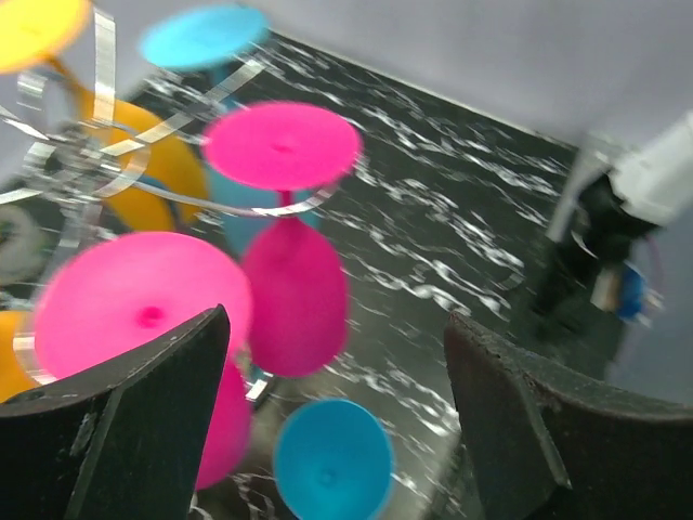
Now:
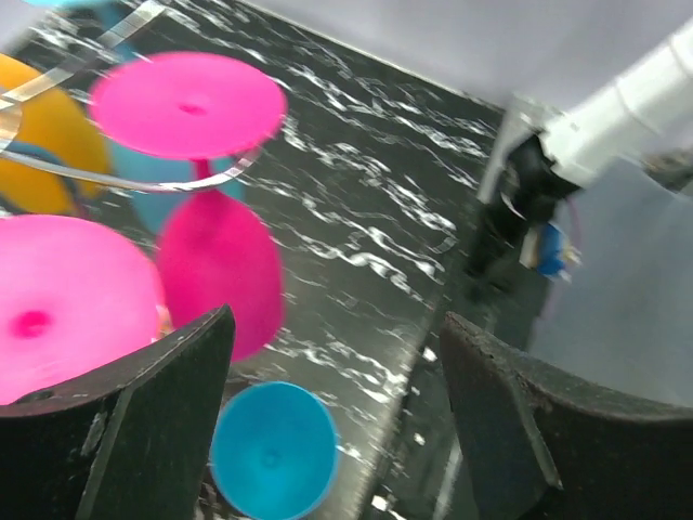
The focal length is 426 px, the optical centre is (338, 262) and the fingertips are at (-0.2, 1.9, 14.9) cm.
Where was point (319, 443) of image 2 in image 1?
[374, 465]
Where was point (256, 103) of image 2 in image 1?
[333, 143]
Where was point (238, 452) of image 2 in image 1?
[298, 468]
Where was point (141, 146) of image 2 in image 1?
[237, 177]
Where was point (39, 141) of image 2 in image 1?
[155, 173]
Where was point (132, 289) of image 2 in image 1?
[228, 296]
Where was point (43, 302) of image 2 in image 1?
[159, 301]
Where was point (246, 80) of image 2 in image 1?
[326, 124]
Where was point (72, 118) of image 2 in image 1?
[179, 154]
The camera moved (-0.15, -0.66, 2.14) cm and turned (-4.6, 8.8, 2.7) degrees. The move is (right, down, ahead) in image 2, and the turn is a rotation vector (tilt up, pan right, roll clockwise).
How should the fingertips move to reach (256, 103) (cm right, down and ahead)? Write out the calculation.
Same point in image 1: (333, 143)
Lens distortion: small
With the camera's turn undone = (333, 143) rotated by (4.6, -8.8, -2.7) degrees = (259, 105)
Disparity in x = 259 − 256 = 3 px, too small to triangulate
Depth ≈ 18.0 cm
Right of the camera = (x − centre x) × depth / focal length = (256 − 338) × 18.0 / 426 = -3.5 cm
Down from the camera = (y − centre y) × depth / focal length = (103 − 262) × 18.0 / 426 = -6.7 cm
Offset = (right, down, depth) − fingertips = (-3.5, -6.7, 18.0) − (-0.2, 1.9, 14.9) = (-3.3, -8.6, 3.1) cm
Between the fingers? no
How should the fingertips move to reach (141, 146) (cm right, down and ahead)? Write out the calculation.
Same point in image 1: (237, 177)
Lens distortion: small, but the point shifts too little to triangulate reliably
Depth ≈ 15.4 cm
Right of the camera = (x − centre x) × depth / focal length = (141 − 338) × 15.4 / 426 = -7.1 cm
Down from the camera = (y − centre y) × depth / focal length = (146 − 262) × 15.4 / 426 = -4.2 cm
Offset = (right, down, depth) − fingertips = (-7.1, -4.2, 15.4) − (-0.2, 1.9, 14.9) = (-6.9, -6.1, 0.5) cm
Between the fingers? no
